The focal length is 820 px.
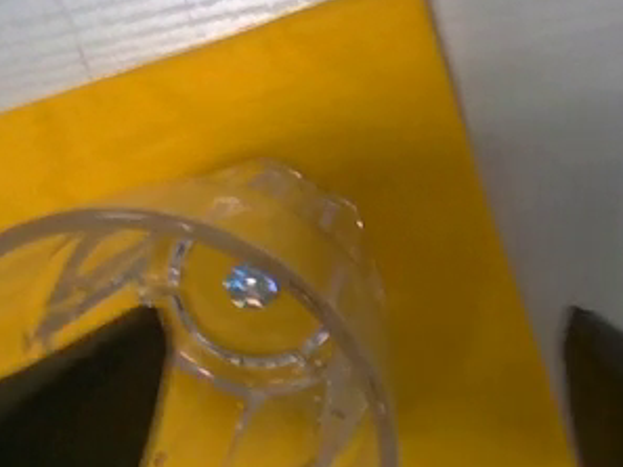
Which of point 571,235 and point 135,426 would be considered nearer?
point 135,426

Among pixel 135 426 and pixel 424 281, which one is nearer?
pixel 135 426

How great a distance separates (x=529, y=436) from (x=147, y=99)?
13.5cm

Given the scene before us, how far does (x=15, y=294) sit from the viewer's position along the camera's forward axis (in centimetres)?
22.7

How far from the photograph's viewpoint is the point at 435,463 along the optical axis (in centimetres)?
22.6

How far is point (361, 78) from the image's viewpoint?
0.202m

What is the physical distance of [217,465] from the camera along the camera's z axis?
0.767 feet

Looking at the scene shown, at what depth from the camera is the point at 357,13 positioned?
19.8 centimetres

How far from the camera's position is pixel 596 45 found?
19.2cm

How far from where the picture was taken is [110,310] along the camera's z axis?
0.740 ft

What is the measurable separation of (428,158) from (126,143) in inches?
3.03

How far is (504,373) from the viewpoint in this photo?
0.710 ft

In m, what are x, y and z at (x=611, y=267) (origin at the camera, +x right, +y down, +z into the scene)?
(0.077, 0.009, 0.205)

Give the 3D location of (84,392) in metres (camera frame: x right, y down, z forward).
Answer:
(-0.030, 0.021, 0.113)

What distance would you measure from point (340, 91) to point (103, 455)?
113mm

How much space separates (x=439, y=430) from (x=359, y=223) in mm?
62

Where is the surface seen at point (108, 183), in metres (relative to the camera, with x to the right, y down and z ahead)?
(-0.052, -0.013, 0.219)

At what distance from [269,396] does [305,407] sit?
10 millimetres

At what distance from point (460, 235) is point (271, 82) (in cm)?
6.1

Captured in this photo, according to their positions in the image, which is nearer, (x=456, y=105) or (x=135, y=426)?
(x=135, y=426)

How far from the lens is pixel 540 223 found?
20.5 cm
